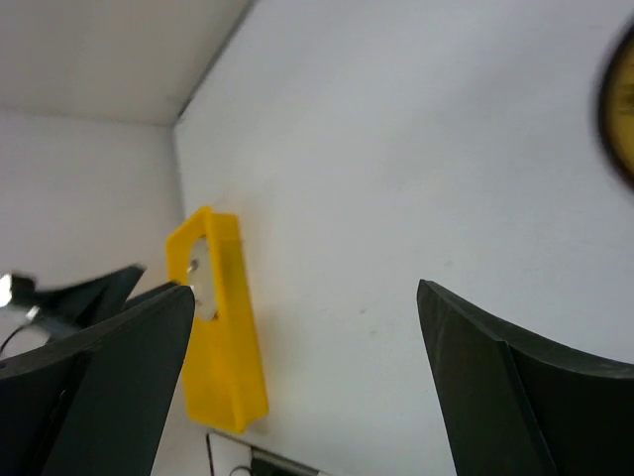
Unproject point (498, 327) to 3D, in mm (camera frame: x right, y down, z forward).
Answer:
(44, 21, 95)

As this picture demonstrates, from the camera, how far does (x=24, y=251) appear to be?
0.744 meters

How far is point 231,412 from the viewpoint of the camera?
68.8 centimetres

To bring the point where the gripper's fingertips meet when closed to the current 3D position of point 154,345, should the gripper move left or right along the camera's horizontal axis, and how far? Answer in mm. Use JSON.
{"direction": "left", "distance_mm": 43}

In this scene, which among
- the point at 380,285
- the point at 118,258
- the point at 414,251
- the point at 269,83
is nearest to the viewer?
the point at 414,251

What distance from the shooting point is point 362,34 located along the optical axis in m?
0.430

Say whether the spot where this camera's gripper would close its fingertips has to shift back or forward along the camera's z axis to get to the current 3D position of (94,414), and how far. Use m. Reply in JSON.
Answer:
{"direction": "back", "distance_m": 0.065}

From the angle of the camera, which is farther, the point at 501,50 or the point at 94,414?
the point at 501,50

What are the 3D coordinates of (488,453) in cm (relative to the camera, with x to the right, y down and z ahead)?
(3.9, 4.8, 8.8)

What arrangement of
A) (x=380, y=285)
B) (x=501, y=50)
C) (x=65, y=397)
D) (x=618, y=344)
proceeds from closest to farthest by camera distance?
(x=65, y=397) < (x=618, y=344) < (x=501, y=50) < (x=380, y=285)

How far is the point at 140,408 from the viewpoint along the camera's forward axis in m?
0.105

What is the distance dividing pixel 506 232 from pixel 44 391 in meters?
0.317

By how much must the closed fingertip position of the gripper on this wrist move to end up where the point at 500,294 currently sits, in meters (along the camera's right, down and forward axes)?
(0.155, 0.024, 0.171)

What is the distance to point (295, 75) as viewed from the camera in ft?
1.745

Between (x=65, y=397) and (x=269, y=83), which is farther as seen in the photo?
(x=269, y=83)

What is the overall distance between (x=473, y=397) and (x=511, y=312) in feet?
0.807

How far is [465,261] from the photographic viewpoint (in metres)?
0.344

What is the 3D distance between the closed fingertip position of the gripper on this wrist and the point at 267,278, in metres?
0.474

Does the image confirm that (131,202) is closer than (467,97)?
No

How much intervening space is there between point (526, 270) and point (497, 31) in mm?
192

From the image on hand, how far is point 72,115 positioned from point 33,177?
0.166 metres

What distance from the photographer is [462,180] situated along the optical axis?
34.3 cm

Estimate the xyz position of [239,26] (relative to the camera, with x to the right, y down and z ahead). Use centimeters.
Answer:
(-13.5, -36.3, 65.7)

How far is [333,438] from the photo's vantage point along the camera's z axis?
50.4 centimetres

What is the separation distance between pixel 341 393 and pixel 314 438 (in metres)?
0.102

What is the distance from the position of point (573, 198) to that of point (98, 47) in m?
0.761

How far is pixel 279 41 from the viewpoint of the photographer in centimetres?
56.0
